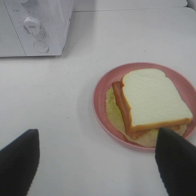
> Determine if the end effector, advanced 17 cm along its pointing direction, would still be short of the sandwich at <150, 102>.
yep
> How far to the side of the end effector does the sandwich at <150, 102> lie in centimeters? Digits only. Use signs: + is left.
-10.0
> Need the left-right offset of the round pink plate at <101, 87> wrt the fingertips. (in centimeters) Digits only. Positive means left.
-1.6
